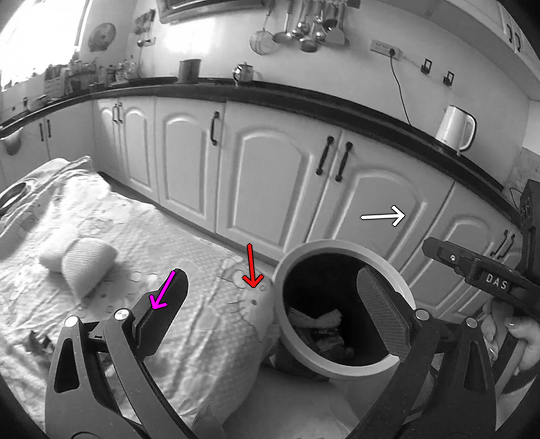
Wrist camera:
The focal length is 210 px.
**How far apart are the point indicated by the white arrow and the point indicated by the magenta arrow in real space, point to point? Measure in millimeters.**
Straight line: 686 mm.

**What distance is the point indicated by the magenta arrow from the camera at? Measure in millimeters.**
The depth is 71 mm.

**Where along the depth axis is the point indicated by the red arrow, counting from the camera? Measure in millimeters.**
It's 239 mm away.

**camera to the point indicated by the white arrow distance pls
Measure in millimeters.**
Around 569 mm.

